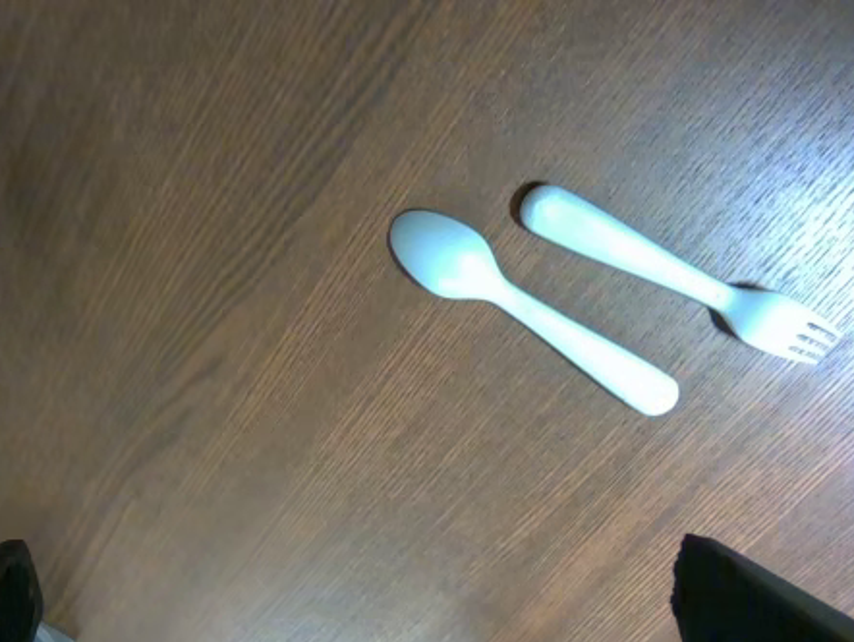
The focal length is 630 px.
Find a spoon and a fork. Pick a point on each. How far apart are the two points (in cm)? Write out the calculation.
Spoon: pixel (443, 252), depth ≈ 28.2 cm
Fork: pixel (777, 325), depth ≈ 27.7 cm
Difference in the image plane ≈ 15.2 cm
Depth difference = 28.2 − 27.7 = 0.5 cm
Distance = √(difference in the image plane² + depth difference²) = √(15.2² + 0.5²) = 15.2 cm
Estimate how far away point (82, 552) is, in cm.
37.7
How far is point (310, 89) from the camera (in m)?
0.27
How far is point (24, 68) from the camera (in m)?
0.28
